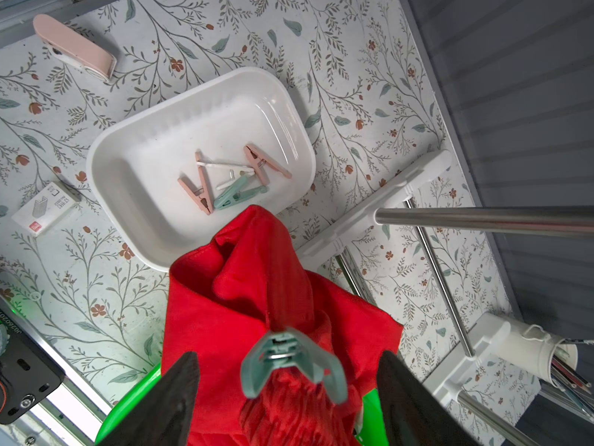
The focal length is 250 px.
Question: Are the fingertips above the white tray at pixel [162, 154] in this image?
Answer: No.

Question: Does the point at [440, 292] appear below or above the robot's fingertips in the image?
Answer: In the image, the point at [440, 292] is above the robot's fingertips.

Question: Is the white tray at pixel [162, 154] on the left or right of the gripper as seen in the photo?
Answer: Left, as far as I can tell.

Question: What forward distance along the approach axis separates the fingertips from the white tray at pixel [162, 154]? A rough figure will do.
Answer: Close to 10 inches.

